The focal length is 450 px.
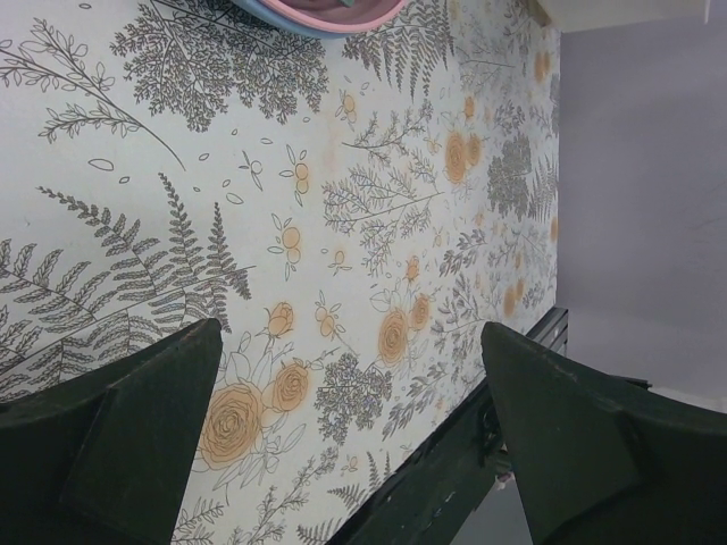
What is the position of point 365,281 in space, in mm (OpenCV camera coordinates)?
(7, 3, 296)

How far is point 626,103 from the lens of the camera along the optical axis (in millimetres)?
640

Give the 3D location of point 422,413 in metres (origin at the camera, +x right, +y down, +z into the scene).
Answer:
(0.057, 0.116, 0.376)

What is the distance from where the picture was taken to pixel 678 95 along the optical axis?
1.984 ft

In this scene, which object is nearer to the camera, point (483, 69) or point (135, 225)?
point (135, 225)

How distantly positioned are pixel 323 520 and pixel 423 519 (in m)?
0.153

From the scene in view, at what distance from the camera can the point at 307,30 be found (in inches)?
7.68

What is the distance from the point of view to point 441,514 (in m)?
0.420

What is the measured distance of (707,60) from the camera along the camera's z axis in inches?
22.83

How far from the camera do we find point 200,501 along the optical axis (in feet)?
0.671

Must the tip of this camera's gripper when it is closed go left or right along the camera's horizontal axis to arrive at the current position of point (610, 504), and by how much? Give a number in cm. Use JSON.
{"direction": "right", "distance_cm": 4.4}

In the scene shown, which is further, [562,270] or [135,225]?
[562,270]

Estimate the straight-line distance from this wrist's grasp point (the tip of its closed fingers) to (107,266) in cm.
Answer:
9.4

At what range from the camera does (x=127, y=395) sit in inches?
3.57

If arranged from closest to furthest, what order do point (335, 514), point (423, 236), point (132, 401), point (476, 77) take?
point (132, 401) < point (335, 514) < point (423, 236) < point (476, 77)

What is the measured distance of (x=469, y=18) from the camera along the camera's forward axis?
0.396 m

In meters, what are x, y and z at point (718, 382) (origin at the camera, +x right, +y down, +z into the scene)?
(0.554, 0.160, 0.670)

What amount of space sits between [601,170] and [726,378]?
364 mm

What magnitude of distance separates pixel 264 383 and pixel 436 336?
0.639 feet

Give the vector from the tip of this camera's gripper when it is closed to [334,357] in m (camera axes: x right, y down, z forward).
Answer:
(-0.011, 0.032, 0.127)

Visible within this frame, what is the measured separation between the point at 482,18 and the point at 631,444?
448 millimetres

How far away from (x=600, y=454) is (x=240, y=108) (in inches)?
7.69

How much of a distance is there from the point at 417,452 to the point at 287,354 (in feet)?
0.631

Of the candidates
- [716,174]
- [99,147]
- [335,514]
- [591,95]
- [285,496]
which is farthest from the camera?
[591,95]

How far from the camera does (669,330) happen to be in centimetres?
68.8

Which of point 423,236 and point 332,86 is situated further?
point 423,236

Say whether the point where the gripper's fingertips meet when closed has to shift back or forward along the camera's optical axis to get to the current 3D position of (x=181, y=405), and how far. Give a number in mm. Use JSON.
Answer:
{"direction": "back", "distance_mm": 32}
